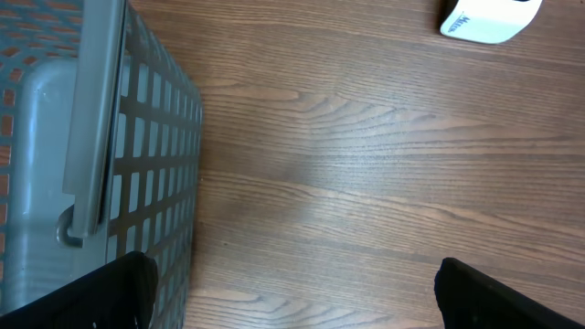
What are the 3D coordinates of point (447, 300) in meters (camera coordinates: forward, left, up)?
(0.089, -0.047, -0.041)

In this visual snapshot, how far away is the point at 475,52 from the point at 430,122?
11.3cm

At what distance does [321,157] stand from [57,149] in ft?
1.19

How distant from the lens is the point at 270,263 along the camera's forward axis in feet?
1.37

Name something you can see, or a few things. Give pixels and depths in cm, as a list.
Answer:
- scanner (483,18): 34.6 cm

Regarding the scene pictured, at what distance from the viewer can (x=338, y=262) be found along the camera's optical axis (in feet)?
1.36

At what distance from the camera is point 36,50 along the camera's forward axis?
36.9cm

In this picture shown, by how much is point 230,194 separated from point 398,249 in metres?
0.24

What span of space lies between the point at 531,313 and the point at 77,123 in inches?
7.26

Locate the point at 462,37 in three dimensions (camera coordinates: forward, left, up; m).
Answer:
(0.391, -0.223, 0.171)

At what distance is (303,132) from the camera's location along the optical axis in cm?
41.0

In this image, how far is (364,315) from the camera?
415 mm

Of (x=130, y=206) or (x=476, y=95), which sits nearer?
(x=130, y=206)

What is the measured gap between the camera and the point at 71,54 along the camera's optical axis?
0.39m

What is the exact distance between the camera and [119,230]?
0.563ft

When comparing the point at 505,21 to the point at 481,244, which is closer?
the point at 505,21

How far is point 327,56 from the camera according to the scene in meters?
0.41

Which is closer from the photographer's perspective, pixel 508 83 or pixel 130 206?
pixel 130 206
